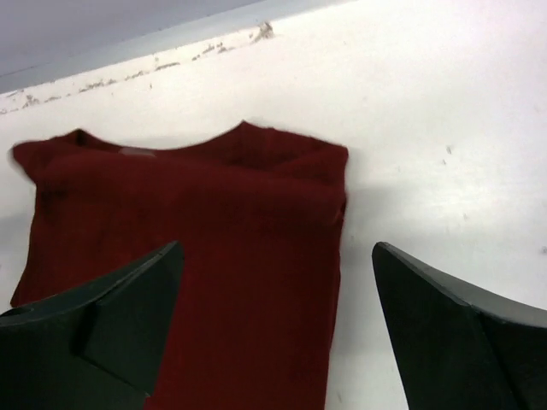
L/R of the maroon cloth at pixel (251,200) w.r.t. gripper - left
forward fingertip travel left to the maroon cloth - 7.3 centimeters
